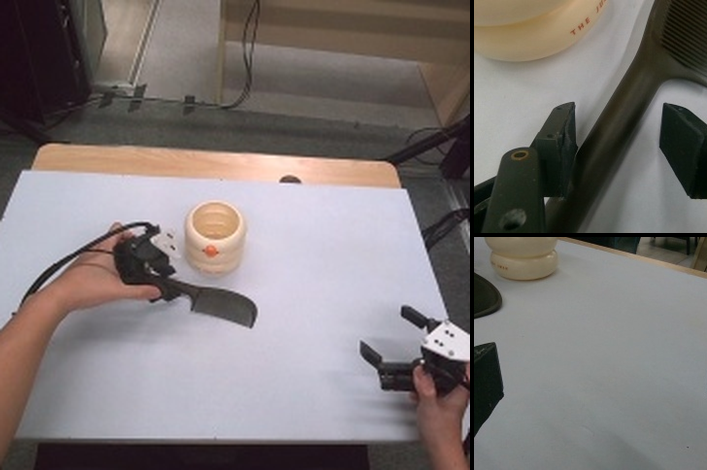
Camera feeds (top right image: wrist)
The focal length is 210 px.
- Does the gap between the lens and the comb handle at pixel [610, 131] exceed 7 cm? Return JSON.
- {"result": true}
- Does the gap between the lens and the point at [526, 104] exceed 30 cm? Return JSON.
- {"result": false}
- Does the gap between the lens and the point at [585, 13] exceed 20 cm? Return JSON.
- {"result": false}
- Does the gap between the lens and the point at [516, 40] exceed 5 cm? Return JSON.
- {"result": true}
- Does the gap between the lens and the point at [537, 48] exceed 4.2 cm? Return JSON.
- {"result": true}
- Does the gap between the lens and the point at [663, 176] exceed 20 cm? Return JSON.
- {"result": false}
